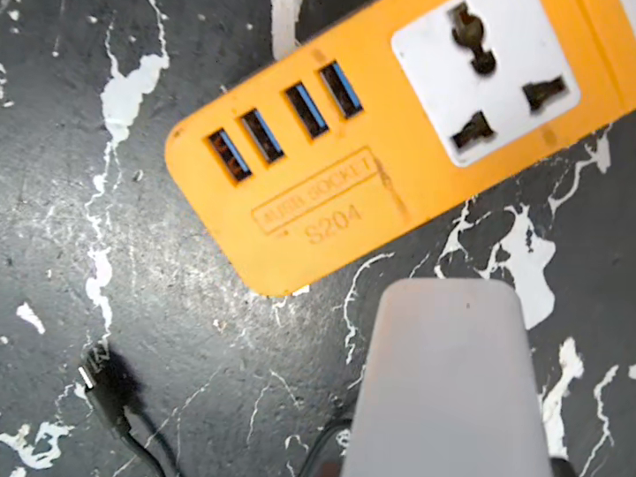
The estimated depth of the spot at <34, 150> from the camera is 0.196 m.
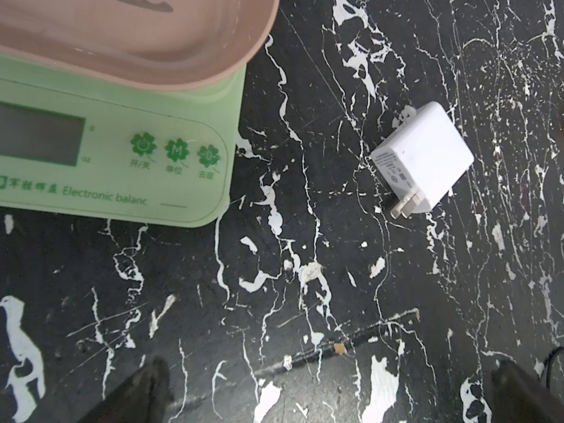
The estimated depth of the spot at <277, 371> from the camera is 0.200 m.
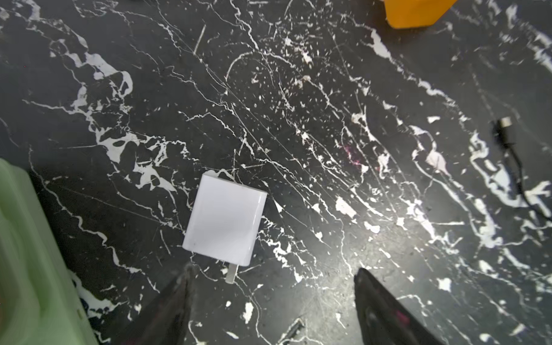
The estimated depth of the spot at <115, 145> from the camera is 0.172 m.
